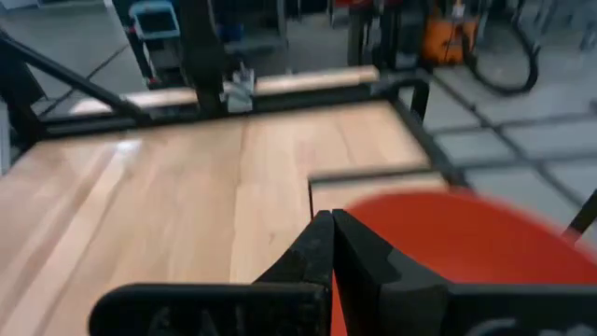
Does the gap between the lens and pixel [478, 50] exceed 500 centimeters? True or false?
=> false
Calculate the distance from pixel [158, 97] to pixel [60, 37].
=> 491.6 centimeters
Tell me how far into the scene pixel [571, 138] sits, measured from the camera.
=> 180.6 centimeters
I'd like the distance from the camera to pixel [369, 95].
=> 61.9 centimeters
How far back from the lens is pixel [174, 272]?
=> 34.2 centimeters
How do pixel [158, 97] and pixel [60, 37] compare, which is closer to the camera?
=> pixel [158, 97]
